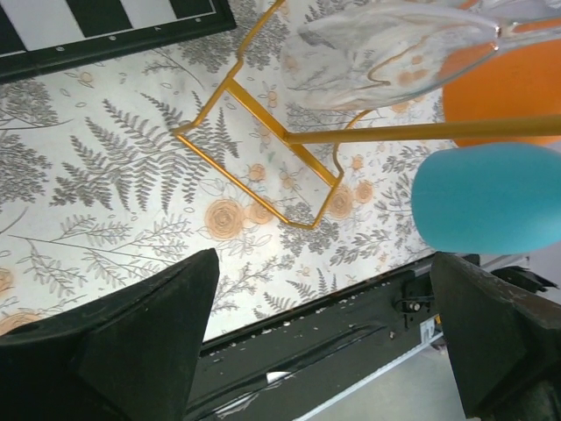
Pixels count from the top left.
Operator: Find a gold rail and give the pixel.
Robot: [501, 127]
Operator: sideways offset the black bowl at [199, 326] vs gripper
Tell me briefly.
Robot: I'd need a view that shows the black bowl, and this one doesn't.
